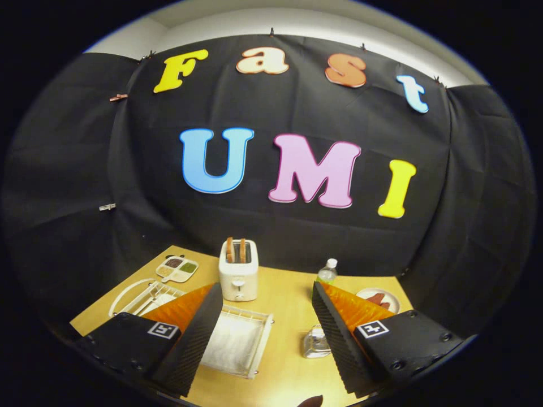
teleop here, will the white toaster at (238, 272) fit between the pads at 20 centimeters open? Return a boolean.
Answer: true
